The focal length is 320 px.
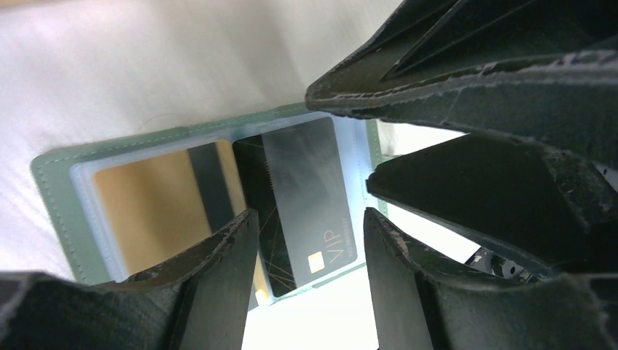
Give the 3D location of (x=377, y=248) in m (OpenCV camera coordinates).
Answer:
(0.023, 0.026, 0.112)

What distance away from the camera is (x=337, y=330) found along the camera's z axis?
199 mm

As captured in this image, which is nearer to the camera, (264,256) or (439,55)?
(439,55)

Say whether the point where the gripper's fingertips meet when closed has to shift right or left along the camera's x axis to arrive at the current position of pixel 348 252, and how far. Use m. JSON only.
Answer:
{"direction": "right", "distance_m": 0.023}

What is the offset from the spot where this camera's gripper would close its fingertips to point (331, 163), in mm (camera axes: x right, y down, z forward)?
(12, -25, 26)

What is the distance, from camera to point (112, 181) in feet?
0.400

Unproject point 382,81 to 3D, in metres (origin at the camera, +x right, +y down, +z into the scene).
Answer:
(0.019, -0.027, 0.088)

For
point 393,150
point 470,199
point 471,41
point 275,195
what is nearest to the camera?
point 471,41

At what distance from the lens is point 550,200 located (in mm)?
100

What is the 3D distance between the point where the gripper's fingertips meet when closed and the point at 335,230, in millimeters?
42

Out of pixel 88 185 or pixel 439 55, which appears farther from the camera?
pixel 88 185

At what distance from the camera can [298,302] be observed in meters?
0.184

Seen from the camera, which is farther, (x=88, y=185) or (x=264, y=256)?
(x=264, y=256)

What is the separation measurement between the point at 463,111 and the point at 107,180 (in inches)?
4.94

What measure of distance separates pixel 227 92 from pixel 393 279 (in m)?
0.111

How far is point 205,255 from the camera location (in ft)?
0.291

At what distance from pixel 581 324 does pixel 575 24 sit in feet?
0.198

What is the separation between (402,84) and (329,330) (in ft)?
0.550

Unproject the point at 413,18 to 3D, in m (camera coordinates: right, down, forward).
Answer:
(0.030, -0.048, 0.095)

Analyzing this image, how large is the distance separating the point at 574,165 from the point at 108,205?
0.169 m

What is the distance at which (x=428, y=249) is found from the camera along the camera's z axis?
0.310 feet

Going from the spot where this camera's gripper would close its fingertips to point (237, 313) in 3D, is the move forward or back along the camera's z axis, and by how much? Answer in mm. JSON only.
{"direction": "back", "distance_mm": 45}

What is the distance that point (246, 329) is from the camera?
0.173m

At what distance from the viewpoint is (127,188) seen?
0.409 ft

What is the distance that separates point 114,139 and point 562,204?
16.9cm

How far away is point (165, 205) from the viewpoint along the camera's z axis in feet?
0.433

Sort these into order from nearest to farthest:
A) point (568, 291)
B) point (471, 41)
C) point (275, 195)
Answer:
point (568, 291)
point (471, 41)
point (275, 195)
